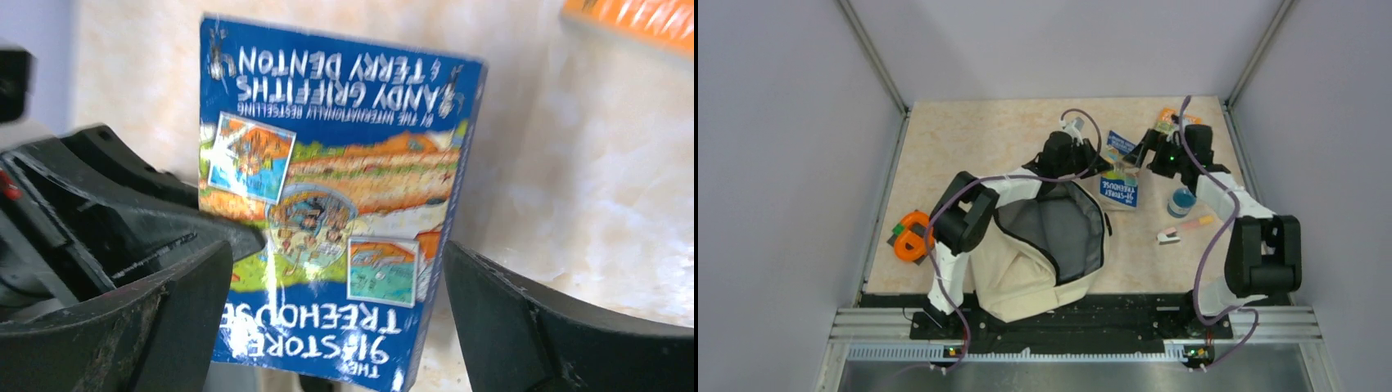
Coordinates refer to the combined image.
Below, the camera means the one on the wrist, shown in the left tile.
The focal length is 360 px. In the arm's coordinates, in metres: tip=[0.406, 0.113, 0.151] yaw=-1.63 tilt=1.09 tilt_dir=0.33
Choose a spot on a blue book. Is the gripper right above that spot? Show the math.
Blue book: at (328, 220)
Spot straight below the gripper: (387, 243)
Gap right in the image ≈ -0.025 m
Gap up in the image ≈ 0.012 m
Image right, in the arm's axes = (cos(yaw), sin(yaw)) = (cos(-1.63), sin(-1.63)) = (-0.059, -0.998)
Image up, in the arm's axes = (-sin(yaw), cos(yaw)) = (0.998, -0.059)
Move = gap right * image right + gap up * image up = -0.025 * (-0.059, -0.998) + 0.012 * (0.998, -0.059) = (0.013, 0.024) m
New position = tip + move = (0.406, 0.113) + (0.013, 0.024) = (0.419, 0.137) m
Distance to move = sqrt(0.013^2 + 0.024^2) = 0.027 m
Lined up (within 0.02 m)? 0.027 >= 0.02, so no
